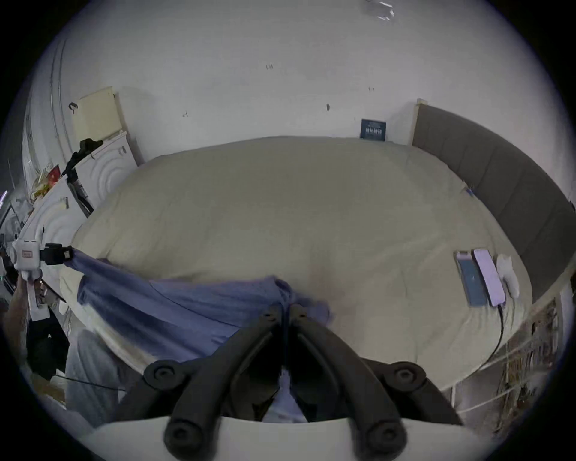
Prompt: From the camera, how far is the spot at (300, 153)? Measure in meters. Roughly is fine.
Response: It's roughly 0.70 meters from the lens.

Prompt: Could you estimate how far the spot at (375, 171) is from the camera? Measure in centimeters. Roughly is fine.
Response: Close to 53 centimeters.

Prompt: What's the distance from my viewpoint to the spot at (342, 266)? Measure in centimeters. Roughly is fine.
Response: Approximately 29 centimeters.

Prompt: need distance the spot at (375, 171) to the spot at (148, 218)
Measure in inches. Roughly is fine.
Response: I'd say 31 inches.

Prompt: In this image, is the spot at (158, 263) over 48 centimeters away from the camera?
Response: No.

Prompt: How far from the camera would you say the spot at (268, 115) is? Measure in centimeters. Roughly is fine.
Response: Approximately 94 centimeters.

